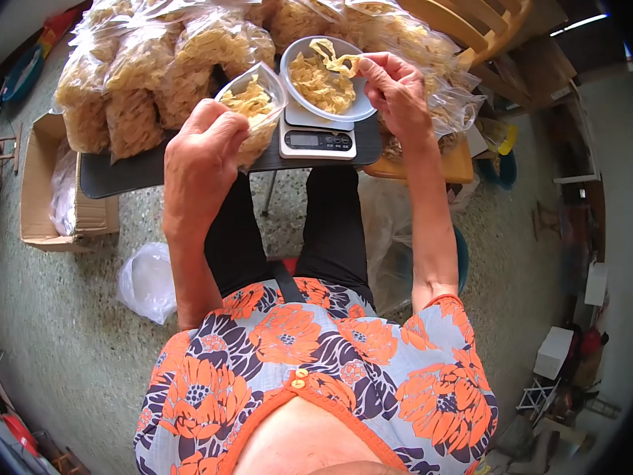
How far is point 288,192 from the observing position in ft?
3.02

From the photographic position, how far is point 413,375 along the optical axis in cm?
22.1

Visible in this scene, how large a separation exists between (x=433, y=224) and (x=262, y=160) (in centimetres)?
28.9

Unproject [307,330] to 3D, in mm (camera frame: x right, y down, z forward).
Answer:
(-11, 118, 293)

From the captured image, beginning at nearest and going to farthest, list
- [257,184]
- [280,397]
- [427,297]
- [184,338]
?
[280,397] < [184,338] < [427,297] < [257,184]

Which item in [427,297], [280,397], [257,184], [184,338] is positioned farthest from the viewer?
[257,184]

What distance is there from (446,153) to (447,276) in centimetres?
42.1

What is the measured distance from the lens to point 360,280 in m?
0.50

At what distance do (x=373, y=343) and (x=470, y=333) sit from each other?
0.13 meters

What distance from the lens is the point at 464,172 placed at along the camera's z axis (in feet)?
2.15

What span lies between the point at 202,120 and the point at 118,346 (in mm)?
1130

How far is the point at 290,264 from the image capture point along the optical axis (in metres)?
0.56

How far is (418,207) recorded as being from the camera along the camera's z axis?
0.32 m

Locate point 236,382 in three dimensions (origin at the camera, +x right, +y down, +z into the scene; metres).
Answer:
(-0.081, 0.150, 0.209)

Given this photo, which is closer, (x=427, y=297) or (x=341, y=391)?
(x=341, y=391)

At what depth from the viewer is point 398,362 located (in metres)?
0.25

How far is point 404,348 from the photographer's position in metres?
0.26

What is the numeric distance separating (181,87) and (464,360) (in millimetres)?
488

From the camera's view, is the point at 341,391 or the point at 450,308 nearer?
the point at 341,391

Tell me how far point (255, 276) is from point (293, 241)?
1.628 feet

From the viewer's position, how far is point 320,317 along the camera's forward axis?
299 mm

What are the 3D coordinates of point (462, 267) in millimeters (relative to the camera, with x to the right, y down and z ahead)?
(723, 151, 1040)

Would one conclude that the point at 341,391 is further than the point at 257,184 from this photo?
No
